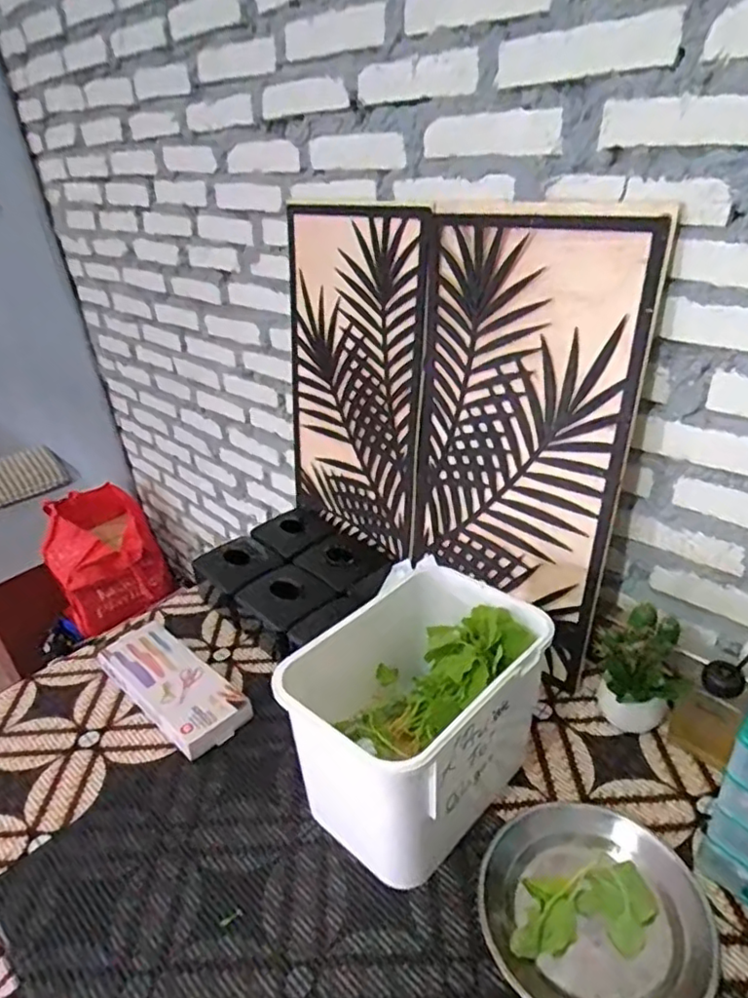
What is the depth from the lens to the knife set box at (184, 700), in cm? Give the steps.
Edge pixels: (122, 635), (227, 741)
Real span across the view ~ 21.2 cm
Span in pixels = sqrt((227 - 122)**2 + (741 - 635)**2) = 149 px
Focal length ~ 620 px
Depth = focal length * real span / span in pixels = 620 * 21.2 / 149 = 88.2 cm
